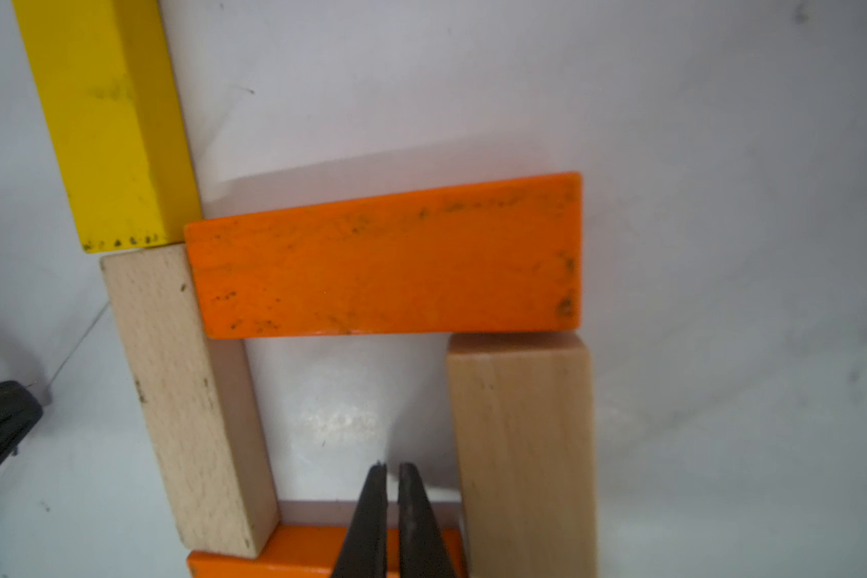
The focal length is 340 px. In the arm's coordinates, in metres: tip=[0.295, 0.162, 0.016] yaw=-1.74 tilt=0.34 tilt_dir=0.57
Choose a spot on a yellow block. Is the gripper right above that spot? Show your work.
Yellow block: at (93, 43)
Spot straight below the gripper: (397, 469)
Error right in the image ≈ -0.068 m
Error up in the image ≈ 0.104 m
Image right, in the arm's axes = (cos(yaw), sin(yaw)) = (cos(-1.74), sin(-1.74)) = (-0.168, -0.986)
Image up, in the arm's axes = (-sin(yaw), cos(yaw)) = (0.986, -0.168)
Move = error right · image right + error up · image up = -0.068 · (-0.168, -0.986) + 0.104 · (0.986, -0.168) = (0.114, 0.050) m
Goal = tip + move = (0.295, 0.162) + (0.114, 0.050) = (0.409, 0.212) m
Length of the move = √(0.114² + 0.050²) = 0.124 m
Lined up (within 0.02 m)? 0.124 ≥ 0.02, so no
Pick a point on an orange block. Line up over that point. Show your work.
Orange block: at (453, 257)
Spot straight below the gripper: (397, 469)
Error right in the image ≈ 0.015 m
Error up in the image ≈ 0.061 m
Image right, in the arm's axes = (cos(yaw), sin(yaw)) = (cos(-1.74), sin(-1.74)) = (-0.168, -0.986)
Image up, in the arm's axes = (-sin(yaw), cos(yaw)) = (0.986, -0.168)
Move = error right · image right + error up · image up = 0.015 · (-0.168, -0.986) + 0.061 · (0.986, -0.168) = (0.058, -0.025) m
Goal = tip + move = (0.295, 0.162) + (0.058, -0.025) = (0.353, 0.137) m
Length of the move = √(0.058² + (-0.025)²) = 0.063 m
Lined up before moving (within 0.02 m)? 0.063 ≥ 0.02, so no
